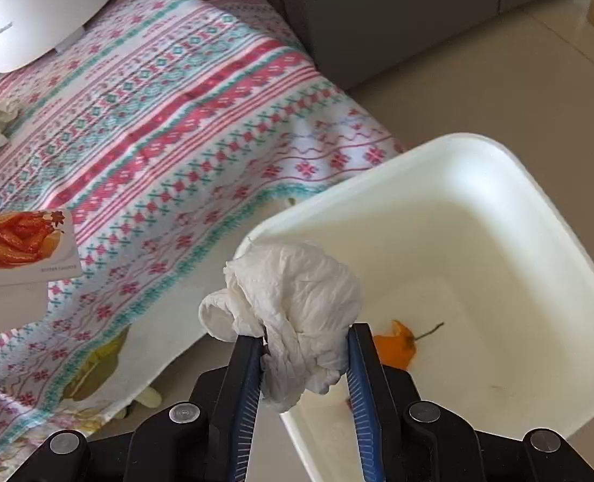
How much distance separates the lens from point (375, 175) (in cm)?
28.0

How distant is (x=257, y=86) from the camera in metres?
0.270

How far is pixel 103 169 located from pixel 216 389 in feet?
0.808

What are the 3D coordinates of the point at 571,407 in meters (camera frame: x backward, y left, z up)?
(-0.206, -0.182, -0.113)

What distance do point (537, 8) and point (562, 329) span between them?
30.95 inches

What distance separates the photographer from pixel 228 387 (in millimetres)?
75

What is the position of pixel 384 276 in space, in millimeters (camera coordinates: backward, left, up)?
(-433, -96, -39)

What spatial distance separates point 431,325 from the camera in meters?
0.458

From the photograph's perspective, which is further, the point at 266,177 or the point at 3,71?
the point at 3,71

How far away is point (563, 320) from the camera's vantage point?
0.260 meters

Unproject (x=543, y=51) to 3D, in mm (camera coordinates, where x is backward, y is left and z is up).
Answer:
(-620, -485, 372)

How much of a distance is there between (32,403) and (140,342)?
0.121m

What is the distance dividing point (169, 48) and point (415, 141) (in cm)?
40.0

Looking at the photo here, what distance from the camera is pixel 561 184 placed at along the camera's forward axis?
51.4 centimetres

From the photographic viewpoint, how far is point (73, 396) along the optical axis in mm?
309

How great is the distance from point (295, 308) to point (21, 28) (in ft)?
1.519

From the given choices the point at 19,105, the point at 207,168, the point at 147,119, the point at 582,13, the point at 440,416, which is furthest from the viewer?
the point at 582,13

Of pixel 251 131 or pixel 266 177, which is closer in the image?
pixel 251 131

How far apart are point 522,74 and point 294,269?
0.723 m

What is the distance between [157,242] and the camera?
0.865 ft

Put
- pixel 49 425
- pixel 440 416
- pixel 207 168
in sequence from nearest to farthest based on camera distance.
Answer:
pixel 440 416, pixel 207 168, pixel 49 425

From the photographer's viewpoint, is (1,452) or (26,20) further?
(26,20)

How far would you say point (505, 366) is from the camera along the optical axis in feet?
1.312
